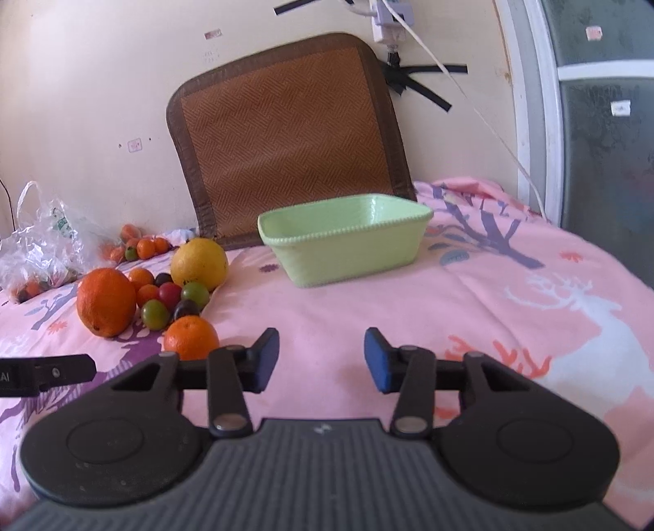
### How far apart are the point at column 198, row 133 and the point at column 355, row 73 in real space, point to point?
12 in

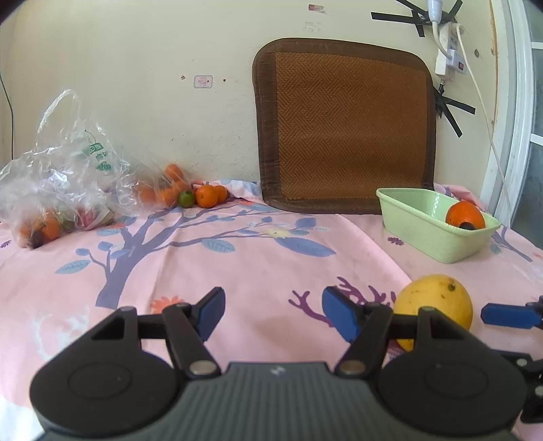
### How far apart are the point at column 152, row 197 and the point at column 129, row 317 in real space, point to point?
12 in

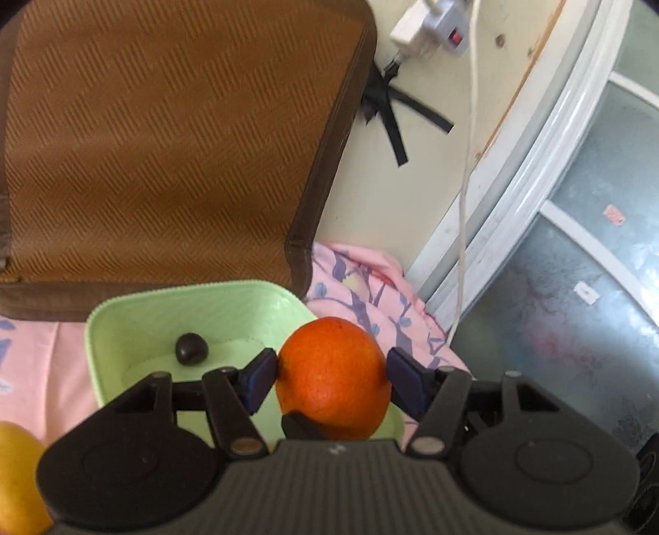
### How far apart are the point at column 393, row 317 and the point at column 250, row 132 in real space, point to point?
12 in

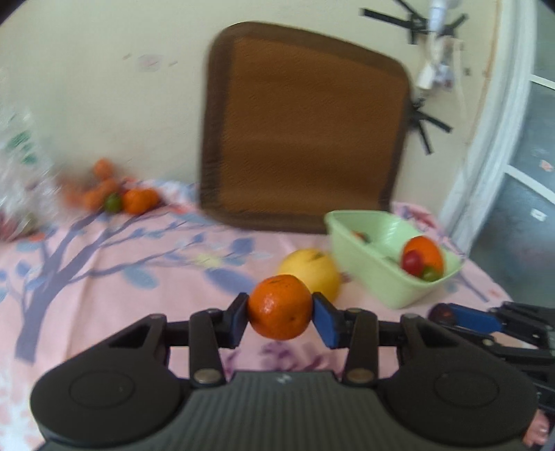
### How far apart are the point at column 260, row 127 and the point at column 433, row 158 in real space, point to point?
17 in

